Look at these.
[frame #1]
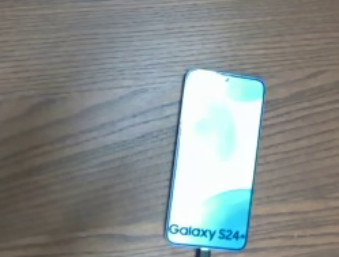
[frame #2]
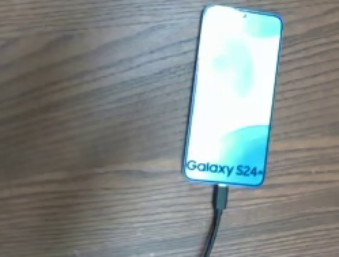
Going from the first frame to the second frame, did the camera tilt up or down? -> Down.
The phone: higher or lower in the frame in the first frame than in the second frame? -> Lower.
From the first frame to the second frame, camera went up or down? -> Down.
